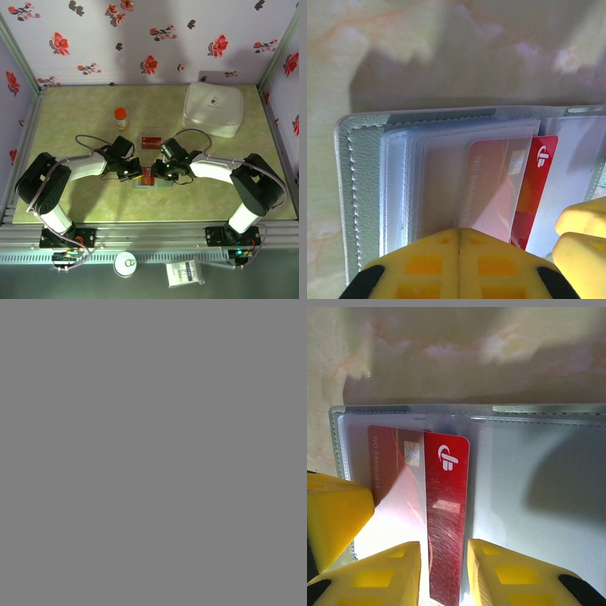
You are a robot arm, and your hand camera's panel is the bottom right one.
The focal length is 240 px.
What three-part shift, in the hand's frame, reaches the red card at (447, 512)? right: 0.2 centimetres, up: 0.6 centimetres and forward: 1.6 centimetres
